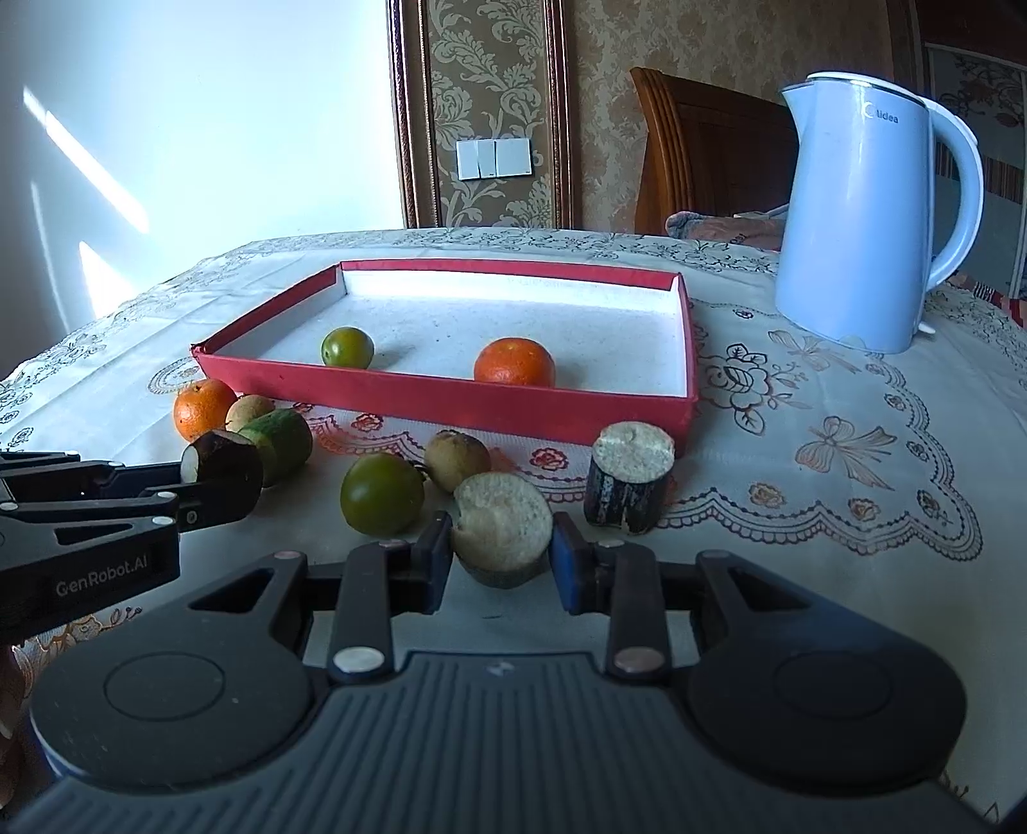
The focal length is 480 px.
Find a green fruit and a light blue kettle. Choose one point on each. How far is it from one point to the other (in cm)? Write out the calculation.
Green fruit: pixel (383, 487), depth ≈ 18.0 cm
Light blue kettle: pixel (857, 271), depth ≈ 29.6 cm
Gap in the image plane ≈ 36.4 cm
Depth gap = 29.6 − 18.0 = 11.6 cm
Distance = √(gap in the image plane² + depth gap²) = √(36.4² + 11.6²) = 38.2 cm
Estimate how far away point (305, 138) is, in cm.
84.7
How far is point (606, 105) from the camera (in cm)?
105.1
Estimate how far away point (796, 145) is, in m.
1.251
